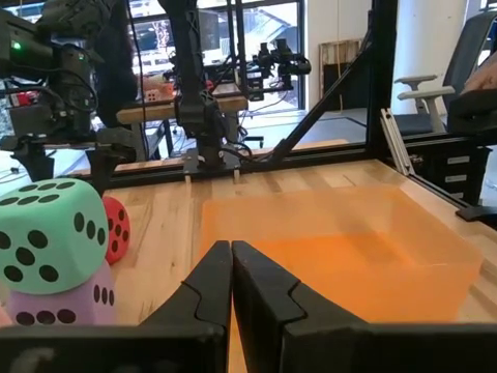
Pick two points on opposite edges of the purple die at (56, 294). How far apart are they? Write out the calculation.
Physical span ≈ 10.1 cm
Endpoints: (9, 297), (114, 292)
Apparent span = √((114 − 9)² + (297 − 292)²) = 105 px
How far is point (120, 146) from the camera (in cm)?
43.8
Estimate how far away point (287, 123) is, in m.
3.96
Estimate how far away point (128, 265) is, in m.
0.46
